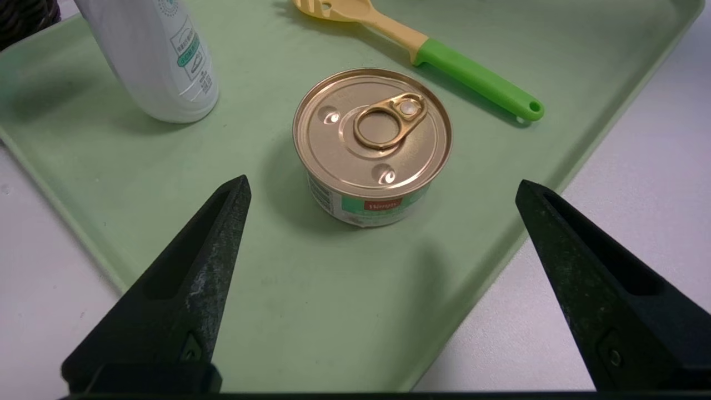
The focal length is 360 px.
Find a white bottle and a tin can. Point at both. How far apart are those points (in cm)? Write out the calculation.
White bottle: pixel (149, 40), depth ≈ 14.5 cm
Tin can: pixel (371, 120), depth ≈ 15.4 cm
Offset across the image ≈ 9.7 cm
Depth offset = 15.4 − 14.5 = 0.9 cm
Total distance = √(offset across the image² + depth offset²) = √(9.7² + 0.9²) = 9.7 cm
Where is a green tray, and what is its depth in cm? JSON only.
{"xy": [351, 299], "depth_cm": 15.3}
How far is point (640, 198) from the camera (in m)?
0.180
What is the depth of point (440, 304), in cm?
15.2
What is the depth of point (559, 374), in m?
0.143
